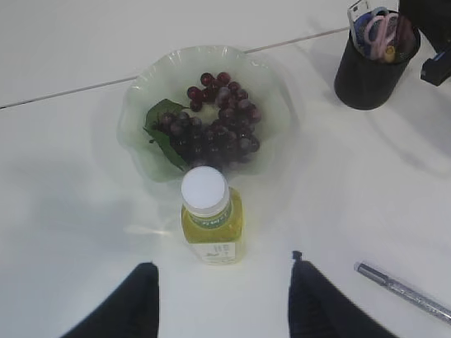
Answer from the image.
<question>Could you estimate how far the bottle is from the fingertips of the gripper?
(1) 298mm
(2) 422mm
(3) 211mm
(4) 149mm</question>
<answer>3</answer>
